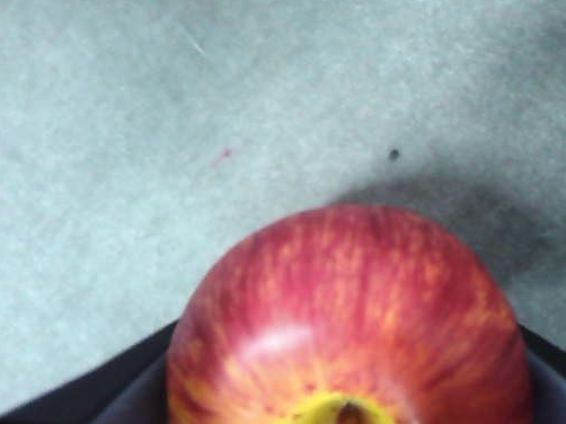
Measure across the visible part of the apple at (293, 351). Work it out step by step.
Physical size ≈ 6.5 cm
Endpoints: (168, 351), (524, 351)
Size in pixels = 524 − 168 = 356 px
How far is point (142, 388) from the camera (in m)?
0.094
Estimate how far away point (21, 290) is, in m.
0.164
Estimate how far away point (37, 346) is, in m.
0.166
